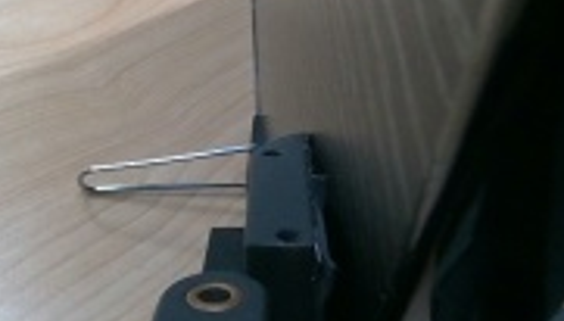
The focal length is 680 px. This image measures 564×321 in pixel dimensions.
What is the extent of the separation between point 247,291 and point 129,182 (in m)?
0.210

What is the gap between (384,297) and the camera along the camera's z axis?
0.068 meters

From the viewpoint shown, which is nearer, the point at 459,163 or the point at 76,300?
the point at 459,163

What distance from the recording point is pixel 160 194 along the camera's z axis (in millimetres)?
280

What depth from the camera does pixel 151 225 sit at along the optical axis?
26.9 centimetres

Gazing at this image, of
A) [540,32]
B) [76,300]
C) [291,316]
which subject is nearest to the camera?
[540,32]

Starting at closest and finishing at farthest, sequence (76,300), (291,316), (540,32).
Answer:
(540,32) < (291,316) < (76,300)

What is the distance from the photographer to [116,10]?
13.23 inches

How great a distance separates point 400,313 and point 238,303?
0.061 feet

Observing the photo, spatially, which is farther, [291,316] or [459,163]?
[291,316]

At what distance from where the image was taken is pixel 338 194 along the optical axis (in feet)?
0.303

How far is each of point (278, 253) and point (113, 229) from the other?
7.58 inches

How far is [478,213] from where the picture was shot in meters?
0.055

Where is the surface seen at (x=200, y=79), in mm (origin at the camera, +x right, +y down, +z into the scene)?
(-39, -39, 327)

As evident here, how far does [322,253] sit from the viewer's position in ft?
0.288

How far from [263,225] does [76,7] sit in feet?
0.891

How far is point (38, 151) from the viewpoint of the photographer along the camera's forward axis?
271mm

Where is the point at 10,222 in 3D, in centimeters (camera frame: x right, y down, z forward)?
(-10.0, 2.3, 24.9)

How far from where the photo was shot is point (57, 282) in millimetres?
241

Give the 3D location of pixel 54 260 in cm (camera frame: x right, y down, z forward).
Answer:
(-8.3, 3.7, 24.6)

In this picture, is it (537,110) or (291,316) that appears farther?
(291,316)

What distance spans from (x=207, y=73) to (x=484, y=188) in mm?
287
